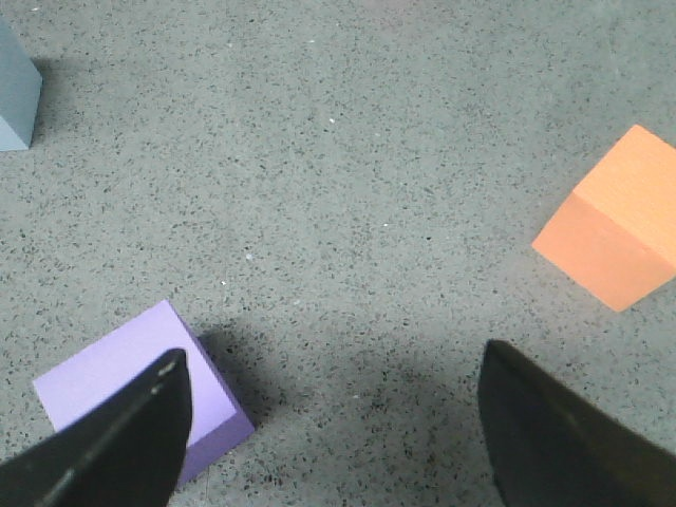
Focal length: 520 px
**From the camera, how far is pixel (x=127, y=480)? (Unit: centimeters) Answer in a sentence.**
It's roughly 8.4 cm from the lens.

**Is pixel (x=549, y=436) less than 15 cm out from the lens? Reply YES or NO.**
YES

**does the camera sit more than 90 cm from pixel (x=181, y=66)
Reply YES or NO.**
NO

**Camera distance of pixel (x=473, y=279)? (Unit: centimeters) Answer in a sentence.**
That's 30.1 cm.

